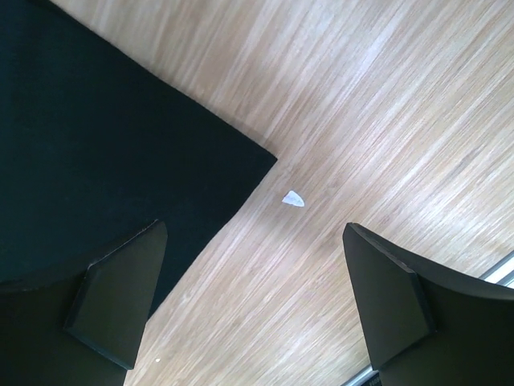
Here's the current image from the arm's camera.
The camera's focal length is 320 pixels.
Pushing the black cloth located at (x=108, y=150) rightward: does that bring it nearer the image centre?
yes
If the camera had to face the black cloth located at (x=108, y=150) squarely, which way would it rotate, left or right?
left
